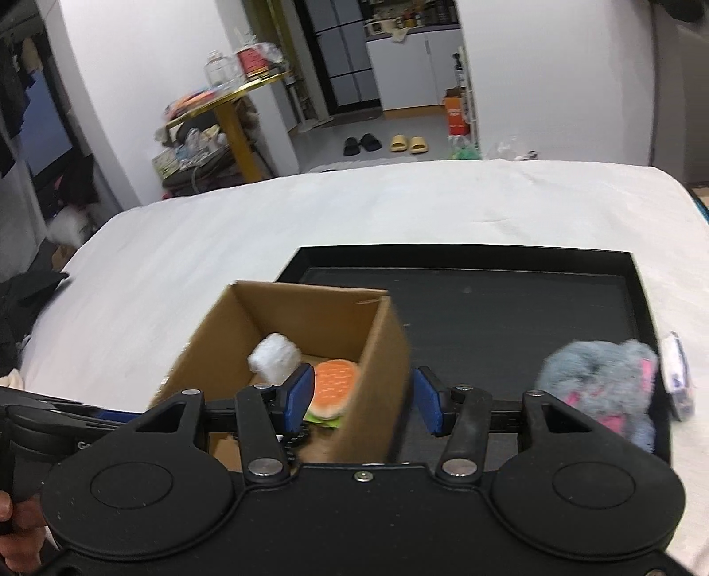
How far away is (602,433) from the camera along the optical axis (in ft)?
0.19

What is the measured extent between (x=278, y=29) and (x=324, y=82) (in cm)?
74.5

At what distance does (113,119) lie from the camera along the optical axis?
1.11m

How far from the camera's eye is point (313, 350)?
30.6cm

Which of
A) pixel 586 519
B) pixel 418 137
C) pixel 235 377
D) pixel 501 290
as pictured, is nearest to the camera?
pixel 586 519

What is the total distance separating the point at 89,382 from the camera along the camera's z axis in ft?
1.27

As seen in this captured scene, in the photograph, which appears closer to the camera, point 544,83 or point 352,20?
point 544,83

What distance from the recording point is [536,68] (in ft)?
3.31

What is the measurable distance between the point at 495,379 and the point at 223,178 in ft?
4.84

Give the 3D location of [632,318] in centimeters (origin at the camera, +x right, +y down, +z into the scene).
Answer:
(26.4, 2.6, 25.1)

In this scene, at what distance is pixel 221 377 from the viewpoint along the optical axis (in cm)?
26.2

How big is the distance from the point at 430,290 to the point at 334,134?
251.1 centimetres

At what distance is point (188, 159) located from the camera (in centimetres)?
139.8

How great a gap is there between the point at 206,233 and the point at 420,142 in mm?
1482

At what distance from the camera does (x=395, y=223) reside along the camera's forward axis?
1.597 feet

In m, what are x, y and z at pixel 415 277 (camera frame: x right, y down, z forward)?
(0.055, -0.017, 0.374)

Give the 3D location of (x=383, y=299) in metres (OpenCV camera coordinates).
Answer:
(0.011, 0.005, 0.227)

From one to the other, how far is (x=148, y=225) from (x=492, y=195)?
3.025ft

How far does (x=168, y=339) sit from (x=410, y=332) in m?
0.34

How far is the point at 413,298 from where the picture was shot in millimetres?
351

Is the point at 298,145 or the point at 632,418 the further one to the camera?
the point at 298,145

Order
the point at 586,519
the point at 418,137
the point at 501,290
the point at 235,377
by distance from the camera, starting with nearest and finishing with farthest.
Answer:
1. the point at 586,519
2. the point at 235,377
3. the point at 501,290
4. the point at 418,137

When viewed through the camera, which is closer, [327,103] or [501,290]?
[501,290]
